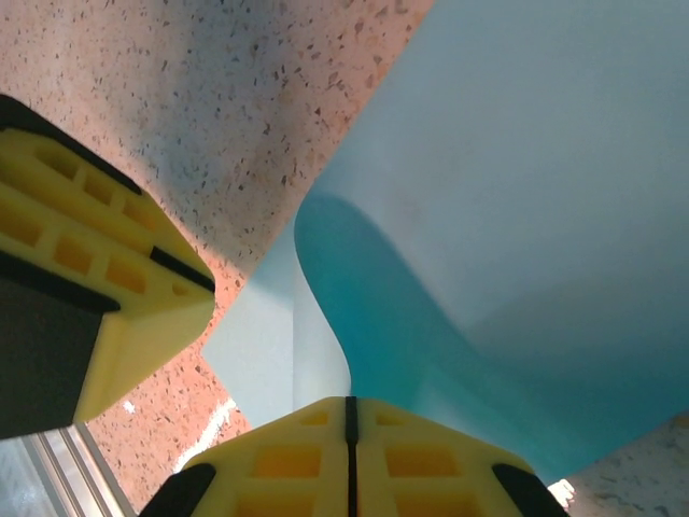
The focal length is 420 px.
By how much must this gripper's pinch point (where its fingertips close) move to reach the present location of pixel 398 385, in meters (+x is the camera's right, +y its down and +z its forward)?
(0.013, -0.002, 0.021)

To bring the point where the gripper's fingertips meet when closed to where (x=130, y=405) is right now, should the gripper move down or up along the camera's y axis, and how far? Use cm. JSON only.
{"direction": "down", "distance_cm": 3.2}

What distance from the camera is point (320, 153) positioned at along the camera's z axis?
0.121 metres

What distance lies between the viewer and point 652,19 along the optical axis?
0.077 metres

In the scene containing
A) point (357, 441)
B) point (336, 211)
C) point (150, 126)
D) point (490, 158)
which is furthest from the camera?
point (150, 126)

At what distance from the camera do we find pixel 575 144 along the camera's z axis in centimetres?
8.5

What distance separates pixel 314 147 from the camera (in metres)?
0.122

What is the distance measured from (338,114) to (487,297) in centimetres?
6.3

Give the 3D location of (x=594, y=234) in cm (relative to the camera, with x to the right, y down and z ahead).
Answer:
(5.1, -0.6, 8.5)

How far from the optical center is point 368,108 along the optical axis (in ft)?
0.364

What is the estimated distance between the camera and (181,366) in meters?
0.170

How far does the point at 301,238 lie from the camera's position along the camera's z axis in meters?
0.128

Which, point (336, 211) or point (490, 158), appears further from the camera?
point (336, 211)

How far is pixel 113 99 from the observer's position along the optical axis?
178 mm

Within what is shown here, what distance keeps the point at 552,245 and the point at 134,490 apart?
0.713 feet

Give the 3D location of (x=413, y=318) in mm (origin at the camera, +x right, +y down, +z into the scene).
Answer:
(18, 14, 110)

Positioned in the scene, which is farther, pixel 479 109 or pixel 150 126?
pixel 150 126

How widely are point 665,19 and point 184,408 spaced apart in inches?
7.43

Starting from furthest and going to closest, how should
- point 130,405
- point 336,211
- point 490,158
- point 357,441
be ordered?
point 130,405
point 336,211
point 490,158
point 357,441

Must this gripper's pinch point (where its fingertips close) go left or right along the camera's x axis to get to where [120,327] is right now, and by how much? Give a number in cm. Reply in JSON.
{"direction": "left", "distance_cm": 4.7}

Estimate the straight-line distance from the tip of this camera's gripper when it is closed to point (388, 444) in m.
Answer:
0.025

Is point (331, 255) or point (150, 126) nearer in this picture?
point (331, 255)

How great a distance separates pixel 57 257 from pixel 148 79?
105mm

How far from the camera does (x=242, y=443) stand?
0.069 m

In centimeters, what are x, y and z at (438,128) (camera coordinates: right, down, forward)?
(2.2, -3.2, 10.1)

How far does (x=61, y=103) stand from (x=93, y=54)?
0.037 meters

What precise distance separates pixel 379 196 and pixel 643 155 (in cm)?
5.8
